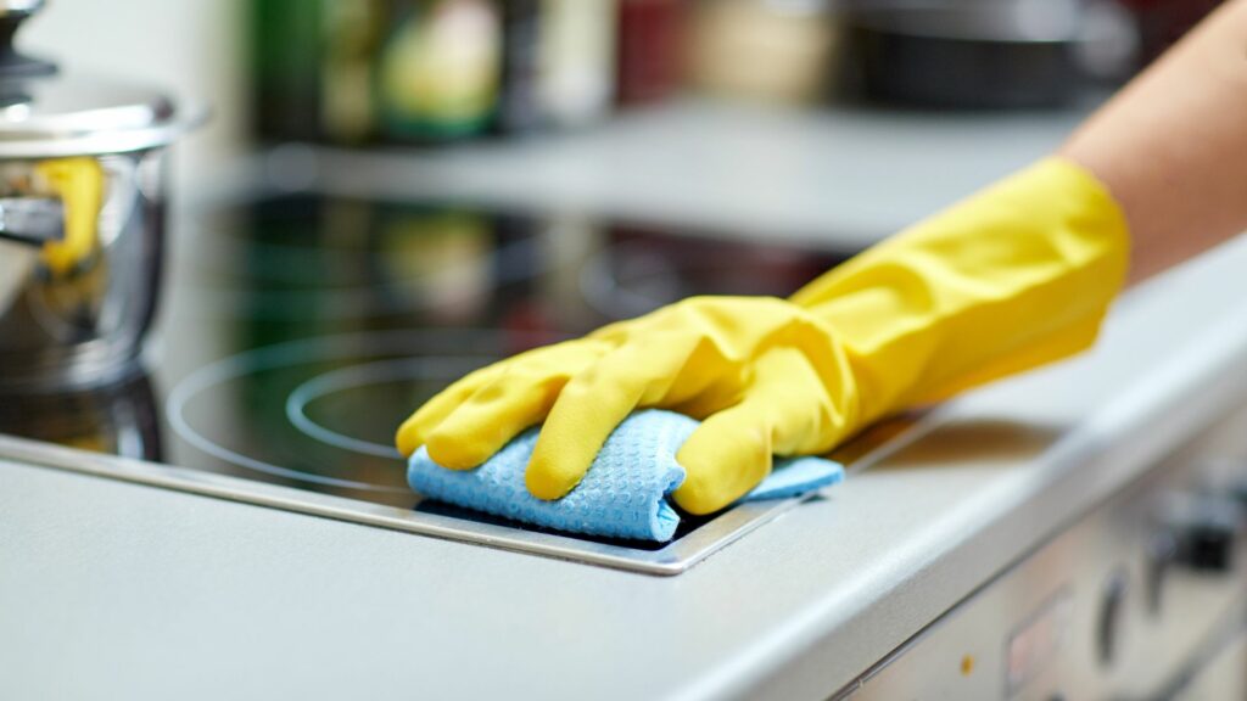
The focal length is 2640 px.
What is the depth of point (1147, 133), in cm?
101.9
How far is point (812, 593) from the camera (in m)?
0.842
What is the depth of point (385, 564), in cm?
85.9
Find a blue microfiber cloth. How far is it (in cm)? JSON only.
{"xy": [605, 484], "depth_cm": 88.2}
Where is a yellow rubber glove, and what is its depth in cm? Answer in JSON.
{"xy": [807, 343], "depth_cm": 97.7}
